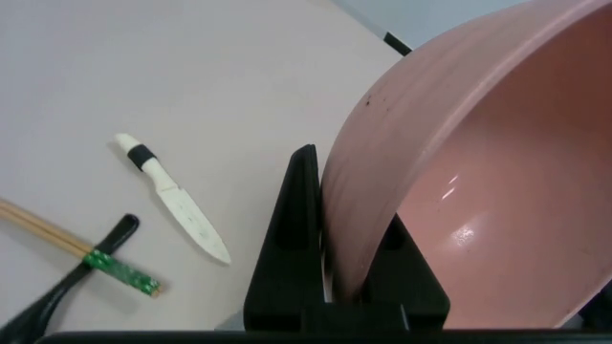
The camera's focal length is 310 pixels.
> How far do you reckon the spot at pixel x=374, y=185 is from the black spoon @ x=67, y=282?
~29.5 cm
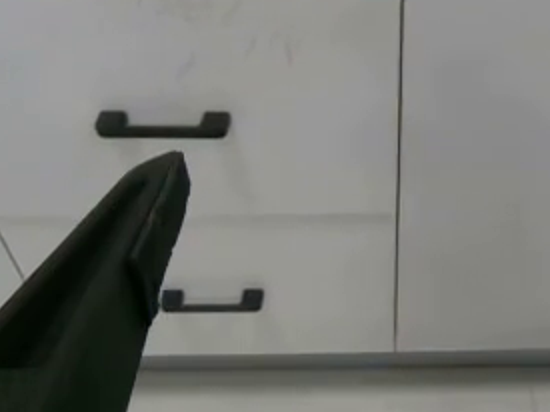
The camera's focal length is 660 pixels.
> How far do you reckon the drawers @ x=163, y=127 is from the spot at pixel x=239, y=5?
~11.5 cm
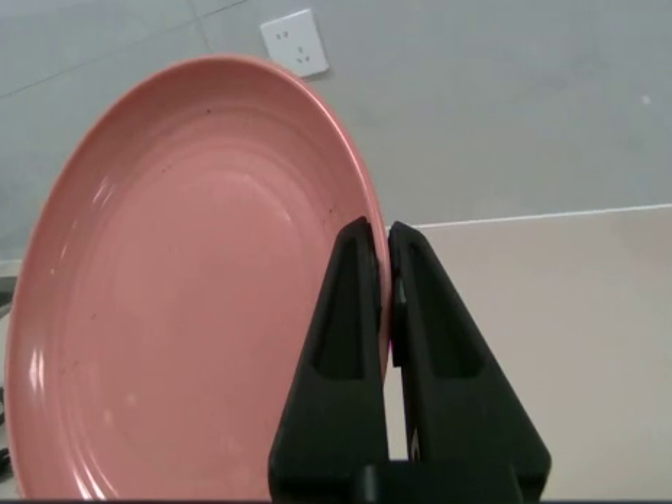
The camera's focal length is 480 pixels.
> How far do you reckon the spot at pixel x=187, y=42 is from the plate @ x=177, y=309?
~66.1 cm
